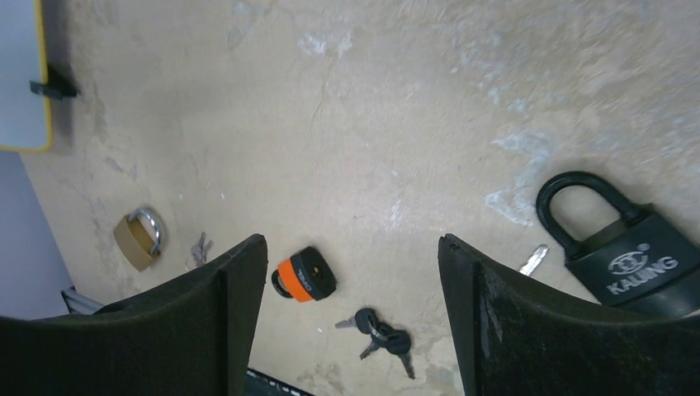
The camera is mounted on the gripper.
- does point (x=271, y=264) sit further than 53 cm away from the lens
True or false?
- false
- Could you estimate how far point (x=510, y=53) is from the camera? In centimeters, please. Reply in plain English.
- Point (x=510, y=53) has a depth from the camera of 19.6 cm.
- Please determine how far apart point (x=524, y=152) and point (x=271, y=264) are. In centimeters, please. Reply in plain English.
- The distance separating point (x=524, y=152) and point (x=271, y=264) is roughly 25.3 cm.
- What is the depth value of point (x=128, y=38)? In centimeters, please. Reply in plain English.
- Relative to the camera, point (x=128, y=38) sits at a depth of 35.0 cm.
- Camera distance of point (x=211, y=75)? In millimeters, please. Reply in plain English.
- Seen from the camera, point (x=211, y=75) lies at a depth of 312 mm.
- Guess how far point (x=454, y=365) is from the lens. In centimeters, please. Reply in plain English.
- Looking through the camera, point (x=454, y=365) is about 28.8 cm away.
